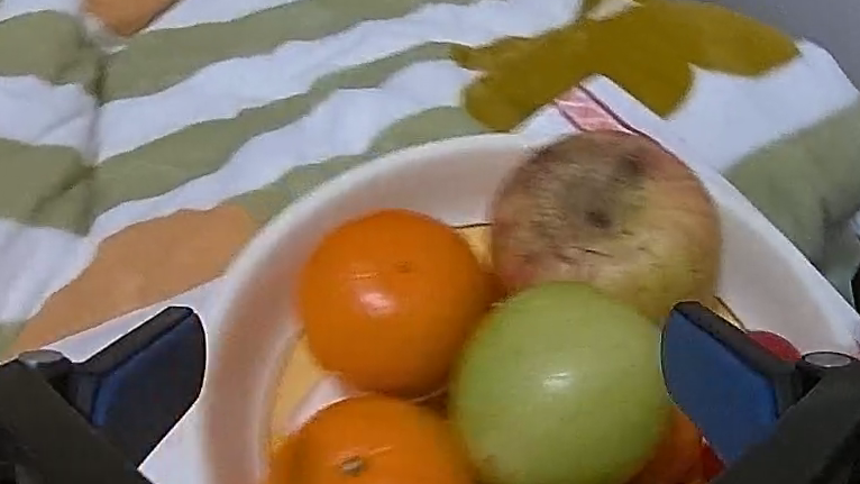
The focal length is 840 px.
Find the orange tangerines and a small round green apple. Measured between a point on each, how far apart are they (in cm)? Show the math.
Orange tangerines: at (391, 299), depth ≈ 22.8 cm
Small round green apple: at (560, 393), depth ≈ 18.0 cm
Gap across the image ≈ 4.2 cm
Depth gap = 22.8 - 18.0 = 4.8 cm
Straight-line distance = sqrt(gap across the image^2 + depth gap^2) = sqrt(4.2^2 + 4.8^2) = 6.4 cm
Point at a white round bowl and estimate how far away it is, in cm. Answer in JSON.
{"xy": [254, 310], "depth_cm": 24.8}
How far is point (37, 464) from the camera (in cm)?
7.5
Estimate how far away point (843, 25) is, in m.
0.73
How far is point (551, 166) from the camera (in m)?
0.24
